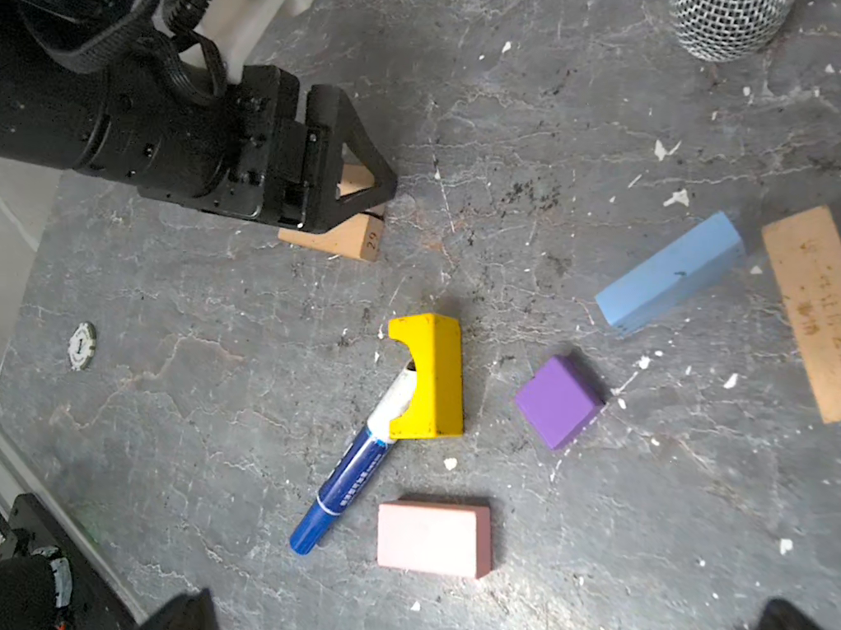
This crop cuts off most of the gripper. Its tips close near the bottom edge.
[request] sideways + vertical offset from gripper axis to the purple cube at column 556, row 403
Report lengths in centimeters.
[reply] 3.6 centimeters to the right; 6.3 centimeters down
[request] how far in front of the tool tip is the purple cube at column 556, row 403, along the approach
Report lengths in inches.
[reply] 5.7 inches
